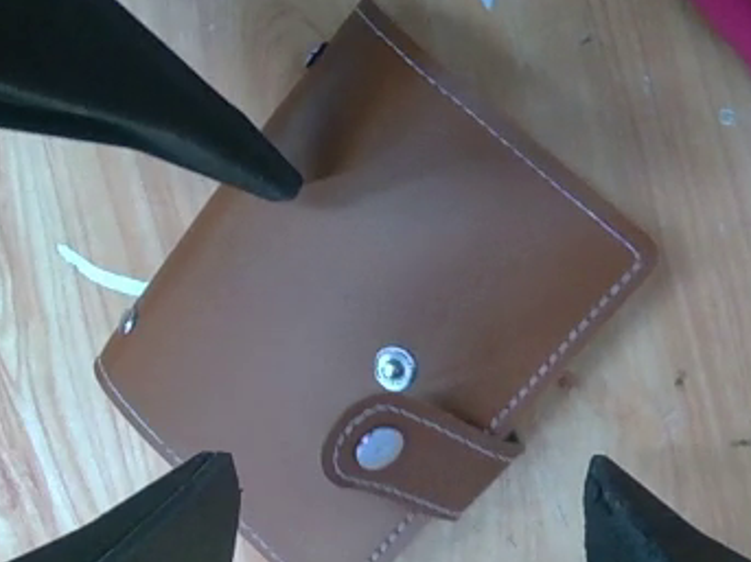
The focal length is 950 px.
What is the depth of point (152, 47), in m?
0.128
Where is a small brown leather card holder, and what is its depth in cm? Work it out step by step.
Location: (360, 318)
Edge pixels: (215, 196), (518, 451)
Size in the image = sqrt((518 - 215)^2 + (451 - 196)^2) = 396 px
Actual size: about 8.2 cm
Distance = focal length * actual size / size in the image = 950 * 8.2 / 396 = 19.7 cm
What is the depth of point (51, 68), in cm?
11.2
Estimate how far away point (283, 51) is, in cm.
19.9
